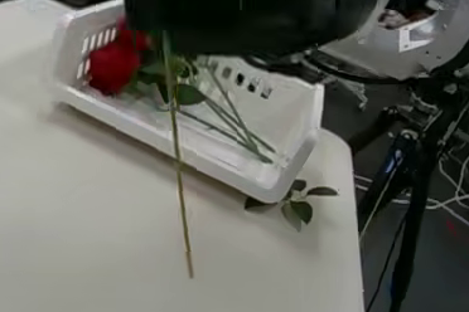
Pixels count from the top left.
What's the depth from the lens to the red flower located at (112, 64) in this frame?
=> 0.726 metres
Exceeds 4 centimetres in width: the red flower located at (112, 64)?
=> yes
